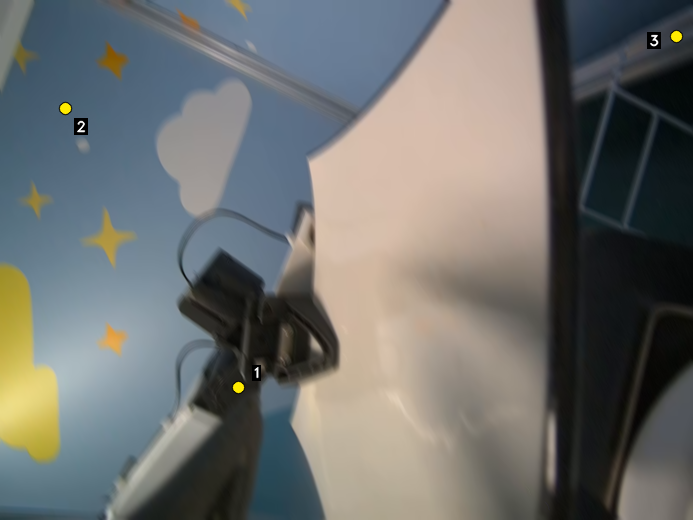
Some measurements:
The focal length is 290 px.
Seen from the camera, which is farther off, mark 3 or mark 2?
Mark 2
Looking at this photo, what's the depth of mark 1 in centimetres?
Approx. 32.7 centimetres
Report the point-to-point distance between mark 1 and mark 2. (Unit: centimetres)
Approx. 69.5 centimetres
